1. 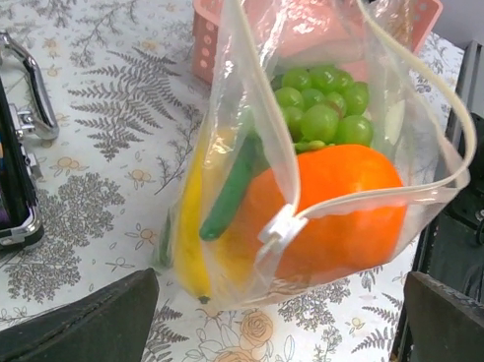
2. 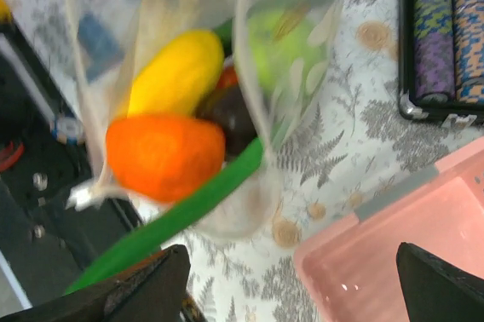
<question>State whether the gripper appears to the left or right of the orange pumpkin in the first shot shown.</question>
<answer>left</answer>
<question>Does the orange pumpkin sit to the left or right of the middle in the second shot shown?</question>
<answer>left</answer>
